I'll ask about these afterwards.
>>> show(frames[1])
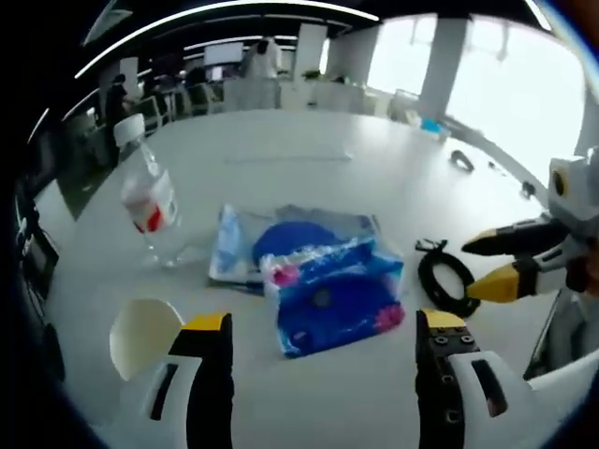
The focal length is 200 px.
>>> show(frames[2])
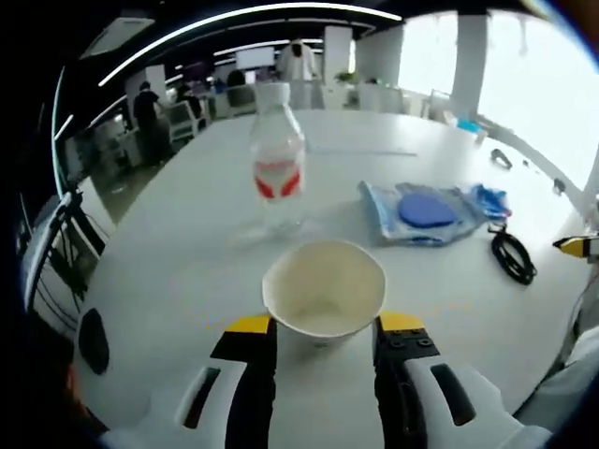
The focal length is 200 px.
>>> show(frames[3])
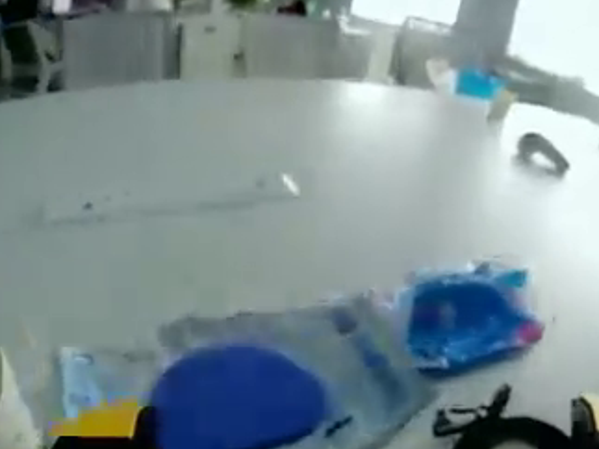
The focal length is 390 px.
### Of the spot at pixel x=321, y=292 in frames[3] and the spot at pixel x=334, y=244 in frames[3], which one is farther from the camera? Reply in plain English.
Ranking the spot at pixel x=334, y=244 in frames[3] and the spot at pixel x=321, y=292 in frames[3] by depth, the farther comes out as the spot at pixel x=334, y=244 in frames[3].

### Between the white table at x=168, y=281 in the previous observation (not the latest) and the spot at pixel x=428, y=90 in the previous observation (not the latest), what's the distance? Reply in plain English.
The estimated distance from the spot at pixel x=428, y=90 in the previous observation (not the latest) to the white table at x=168, y=281 in the previous observation (not the latest) is 395.4cm.

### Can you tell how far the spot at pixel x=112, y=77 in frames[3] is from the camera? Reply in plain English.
The picture puts the spot at pixel x=112, y=77 in frames[3] at a depth of 128.0cm.

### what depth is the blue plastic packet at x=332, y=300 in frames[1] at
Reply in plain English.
From where the picture was taken, the blue plastic packet at x=332, y=300 in frames[1] is about 18.3cm away.

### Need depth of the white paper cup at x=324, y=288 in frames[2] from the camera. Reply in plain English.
The z-distance from the camera to the white paper cup at x=324, y=288 in frames[2] is 14.4cm.

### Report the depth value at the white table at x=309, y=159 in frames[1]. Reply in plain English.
The white table at x=309, y=159 in frames[1] lies at roughly 43.0cm from the camera.

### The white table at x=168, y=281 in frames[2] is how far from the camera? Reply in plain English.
From the lens, the white table at x=168, y=281 in frames[2] is about 19.2cm away.

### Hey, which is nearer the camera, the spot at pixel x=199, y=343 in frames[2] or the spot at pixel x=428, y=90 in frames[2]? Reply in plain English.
Between the spot at pixel x=199, y=343 in frames[2] and the spot at pixel x=428, y=90 in frames[2], the one more in the foreground is the spot at pixel x=199, y=343 in frames[2].

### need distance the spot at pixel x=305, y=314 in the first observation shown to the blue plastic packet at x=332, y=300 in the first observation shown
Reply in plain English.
The Euclidean distance from the spot at pixel x=305, y=314 in the first observation shown to the blue plastic packet at x=332, y=300 in the first observation shown measures 3.0cm.

